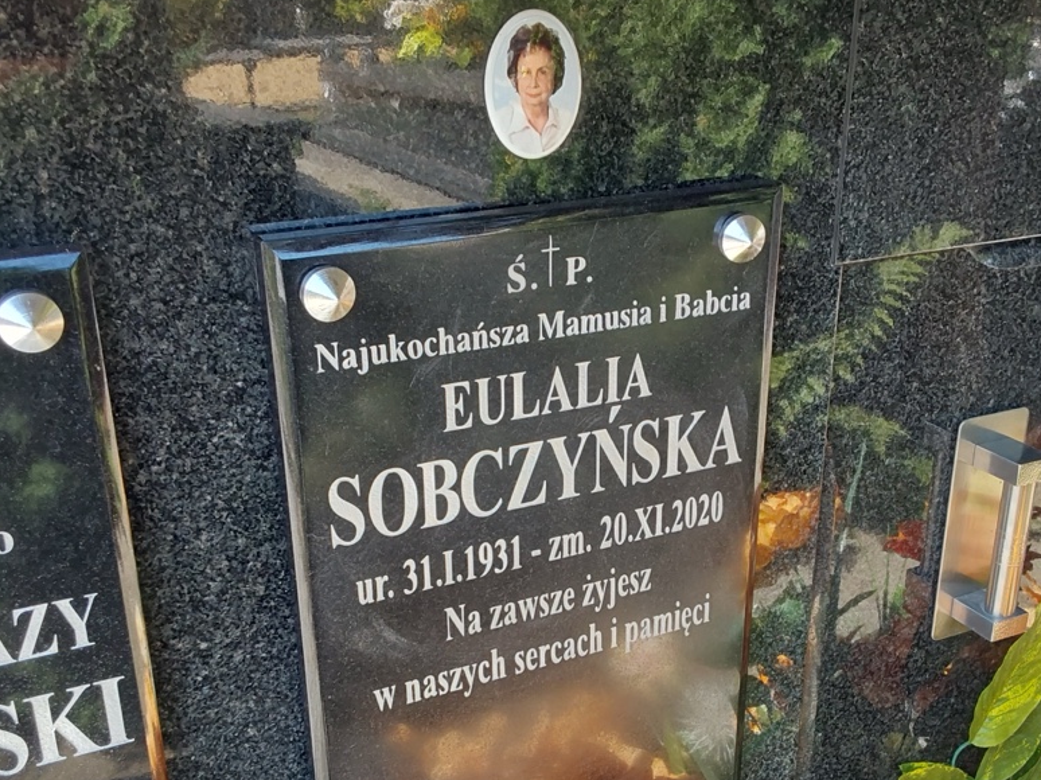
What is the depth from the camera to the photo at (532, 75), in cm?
79.2
